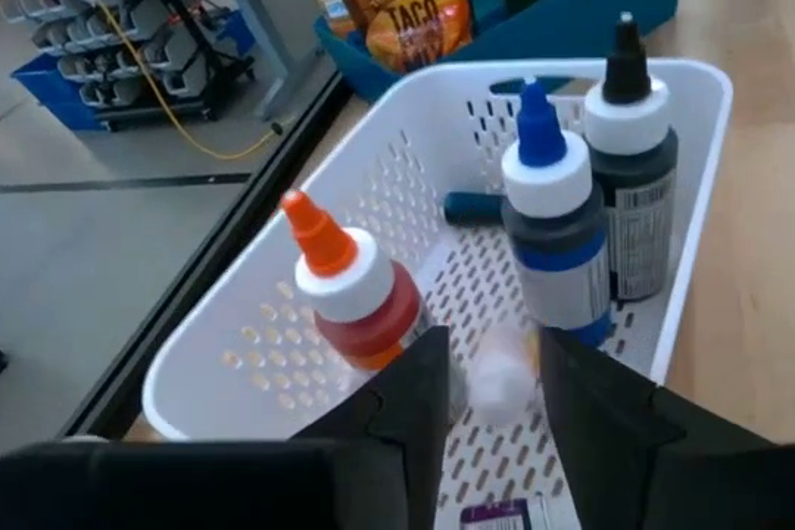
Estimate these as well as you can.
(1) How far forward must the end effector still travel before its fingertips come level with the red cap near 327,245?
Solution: The red cap near 327,245: 0.029 metres.
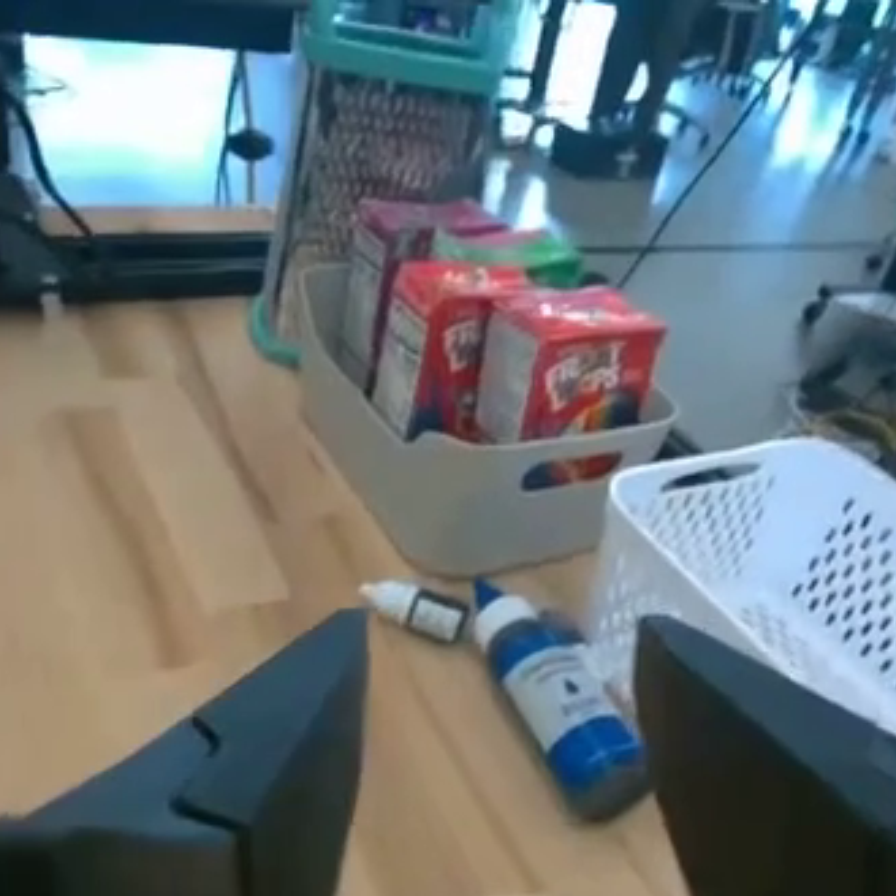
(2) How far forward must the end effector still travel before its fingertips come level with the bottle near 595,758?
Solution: The bottle near 595,758: 0.163 metres.
